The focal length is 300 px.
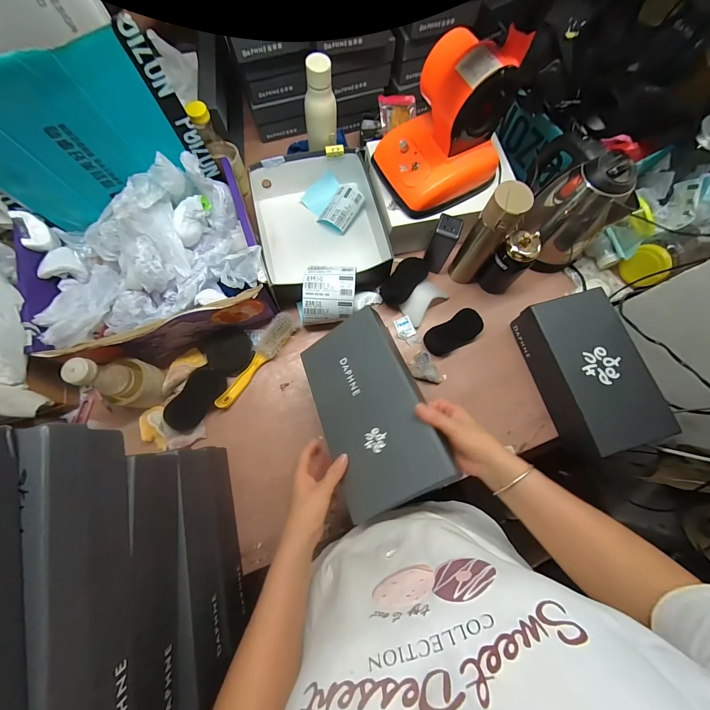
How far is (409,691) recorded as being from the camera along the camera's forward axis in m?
0.19

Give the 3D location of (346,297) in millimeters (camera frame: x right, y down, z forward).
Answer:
(-16, -114, 602)

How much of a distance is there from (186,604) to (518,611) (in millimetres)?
390

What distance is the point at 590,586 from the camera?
1.023 ft

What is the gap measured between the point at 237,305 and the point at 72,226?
0.40m

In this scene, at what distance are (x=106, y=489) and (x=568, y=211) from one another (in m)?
0.85

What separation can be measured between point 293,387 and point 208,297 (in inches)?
9.44

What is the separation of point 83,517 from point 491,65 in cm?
74.0

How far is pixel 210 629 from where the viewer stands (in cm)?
41.5

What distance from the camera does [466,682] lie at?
0.19 m

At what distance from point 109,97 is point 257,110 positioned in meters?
0.37

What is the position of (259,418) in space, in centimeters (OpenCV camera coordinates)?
(-19.4, 13.0, 62.1)

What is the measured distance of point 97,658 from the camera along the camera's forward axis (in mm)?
248

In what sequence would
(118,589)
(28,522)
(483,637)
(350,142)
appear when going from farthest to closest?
1. (350,142)
2. (118,589)
3. (28,522)
4. (483,637)

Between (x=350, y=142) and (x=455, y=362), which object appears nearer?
(x=455, y=362)

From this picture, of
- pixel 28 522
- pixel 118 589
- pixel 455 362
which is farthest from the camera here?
pixel 455 362

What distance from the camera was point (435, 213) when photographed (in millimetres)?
621

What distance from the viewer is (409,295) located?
0.68m

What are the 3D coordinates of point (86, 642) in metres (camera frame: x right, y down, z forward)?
(-0.213, 0.229, 0.243)

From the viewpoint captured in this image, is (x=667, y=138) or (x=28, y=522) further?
(x=667, y=138)

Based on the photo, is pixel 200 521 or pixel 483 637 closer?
pixel 483 637

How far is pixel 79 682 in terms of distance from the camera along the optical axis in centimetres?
23.0

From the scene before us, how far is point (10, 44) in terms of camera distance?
379 mm
